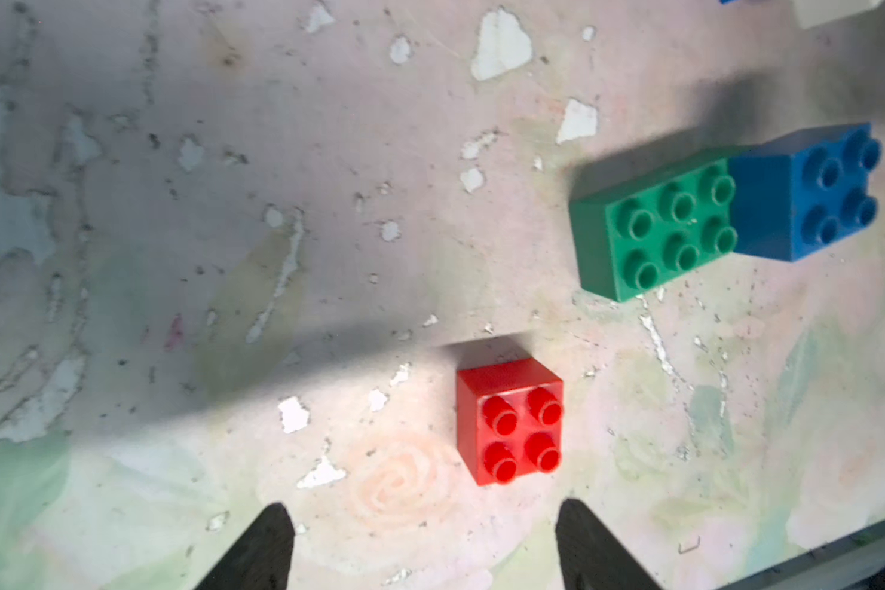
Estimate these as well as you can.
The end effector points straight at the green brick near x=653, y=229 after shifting 7 centimeters to the right and 4 centimeters up.
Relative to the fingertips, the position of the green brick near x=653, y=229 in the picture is higher.
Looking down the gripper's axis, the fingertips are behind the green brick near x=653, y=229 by 6 centimeters.
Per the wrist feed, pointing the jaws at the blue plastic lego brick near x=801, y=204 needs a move up.
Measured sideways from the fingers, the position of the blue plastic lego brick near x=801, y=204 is 11 centimeters to the right.
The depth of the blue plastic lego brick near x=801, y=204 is 12 centimeters.
